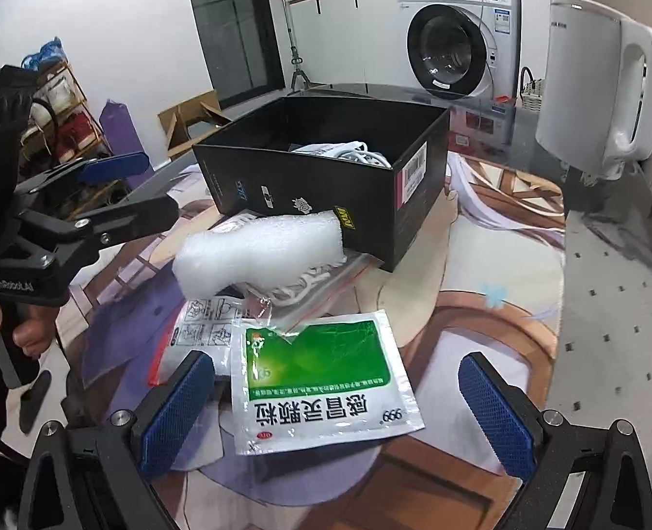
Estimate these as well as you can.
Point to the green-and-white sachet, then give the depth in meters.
323,383, 0.13 metres

